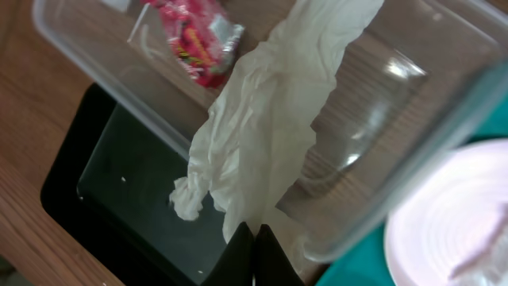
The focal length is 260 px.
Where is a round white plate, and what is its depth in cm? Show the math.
Location: (441, 226)
Edge pixels: (423, 183), (485, 246)
Span in pixels = √((485 − 423)² + (246 − 183)²) = 88 px
True span ≈ 7.7 cm
Distance = focal length × true span ÷ span in pixels = 260 × 7.7 ÷ 88 = 22.8 cm
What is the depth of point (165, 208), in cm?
31.8
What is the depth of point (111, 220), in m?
0.34
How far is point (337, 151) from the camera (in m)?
0.26
